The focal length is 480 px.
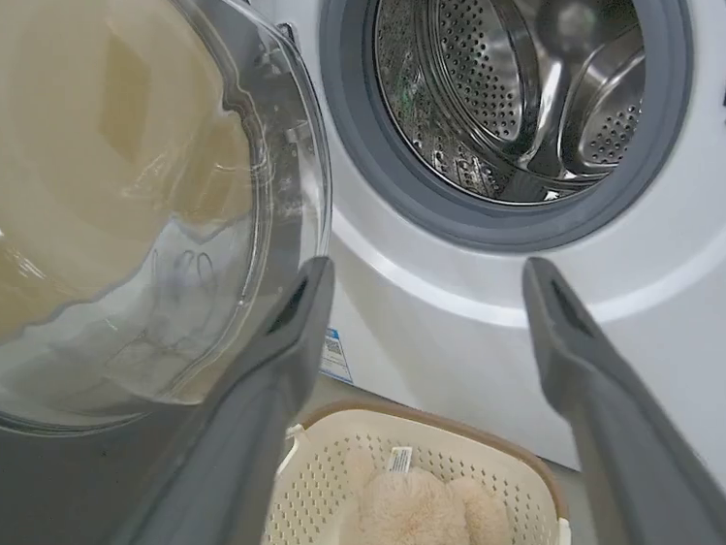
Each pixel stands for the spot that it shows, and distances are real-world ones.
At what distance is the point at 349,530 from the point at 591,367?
490 mm

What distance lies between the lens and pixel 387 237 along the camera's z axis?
0.557 metres

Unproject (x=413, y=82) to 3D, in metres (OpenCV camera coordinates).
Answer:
(0.080, -0.305, 0.743)

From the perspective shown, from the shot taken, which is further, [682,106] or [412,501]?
[412,501]

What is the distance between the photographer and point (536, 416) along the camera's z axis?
548 mm

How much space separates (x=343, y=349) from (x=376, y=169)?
299mm

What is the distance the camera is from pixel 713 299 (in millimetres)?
351

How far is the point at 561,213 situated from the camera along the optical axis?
417mm

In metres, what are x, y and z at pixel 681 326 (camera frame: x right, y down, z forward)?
(0.272, 0.047, 0.380)

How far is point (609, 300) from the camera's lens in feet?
1.391

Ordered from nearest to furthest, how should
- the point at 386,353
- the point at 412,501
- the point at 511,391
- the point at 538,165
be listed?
1. the point at 412,501
2. the point at 511,391
3. the point at 386,353
4. the point at 538,165

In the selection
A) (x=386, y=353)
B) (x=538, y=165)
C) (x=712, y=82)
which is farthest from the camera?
(x=538, y=165)

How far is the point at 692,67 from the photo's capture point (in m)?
0.297

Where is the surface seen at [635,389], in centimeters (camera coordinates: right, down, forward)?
(4.3, 1.9, 7.3)

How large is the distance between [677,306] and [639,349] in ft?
0.202

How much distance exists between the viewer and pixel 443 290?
0.545 meters

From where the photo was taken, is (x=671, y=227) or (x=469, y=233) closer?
(x=671, y=227)

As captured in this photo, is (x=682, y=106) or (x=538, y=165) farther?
(x=538, y=165)

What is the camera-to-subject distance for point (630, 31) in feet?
1.957

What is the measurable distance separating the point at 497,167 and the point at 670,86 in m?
0.505

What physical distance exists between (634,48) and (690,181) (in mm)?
385

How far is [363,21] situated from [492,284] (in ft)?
0.986

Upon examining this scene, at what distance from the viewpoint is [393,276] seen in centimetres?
56.7
